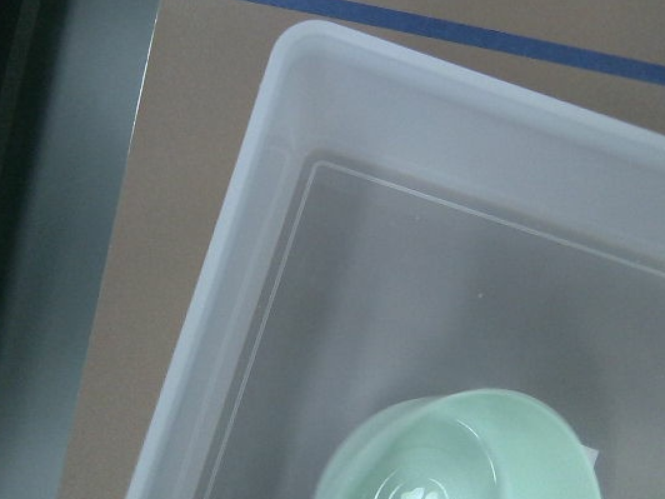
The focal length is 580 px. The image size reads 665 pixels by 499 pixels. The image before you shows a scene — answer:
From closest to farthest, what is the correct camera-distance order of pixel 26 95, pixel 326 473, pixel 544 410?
pixel 544 410 → pixel 326 473 → pixel 26 95

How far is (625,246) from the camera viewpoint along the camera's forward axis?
0.916 feet

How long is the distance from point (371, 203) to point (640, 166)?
11.4cm

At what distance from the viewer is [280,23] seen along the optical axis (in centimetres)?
28.4

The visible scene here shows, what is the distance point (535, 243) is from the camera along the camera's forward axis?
10.93 inches

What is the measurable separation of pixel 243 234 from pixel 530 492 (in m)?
0.16

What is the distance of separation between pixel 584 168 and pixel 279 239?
133 millimetres

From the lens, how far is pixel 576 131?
19.8 centimetres

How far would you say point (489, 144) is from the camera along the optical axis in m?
0.23

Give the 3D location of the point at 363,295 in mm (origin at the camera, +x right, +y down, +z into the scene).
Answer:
(14, 22, 272)

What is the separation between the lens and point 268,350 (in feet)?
0.88

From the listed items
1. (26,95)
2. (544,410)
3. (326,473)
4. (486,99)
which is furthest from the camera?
(26,95)

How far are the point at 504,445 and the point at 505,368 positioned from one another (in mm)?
38

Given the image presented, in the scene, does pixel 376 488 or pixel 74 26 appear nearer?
pixel 376 488

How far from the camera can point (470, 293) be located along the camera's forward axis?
27.4cm

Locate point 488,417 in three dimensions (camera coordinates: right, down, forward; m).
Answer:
(0.065, 0.070, 0.243)

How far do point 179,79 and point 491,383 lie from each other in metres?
0.21

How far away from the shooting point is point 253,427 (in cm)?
26.4

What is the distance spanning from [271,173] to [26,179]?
33.10 inches

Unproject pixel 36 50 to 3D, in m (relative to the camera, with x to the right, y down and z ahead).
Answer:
(-0.481, -0.323, 0.953)

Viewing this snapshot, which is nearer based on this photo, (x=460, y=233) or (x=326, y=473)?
(x=326, y=473)

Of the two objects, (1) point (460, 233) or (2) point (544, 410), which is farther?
(1) point (460, 233)

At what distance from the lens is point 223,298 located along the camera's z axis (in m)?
0.20
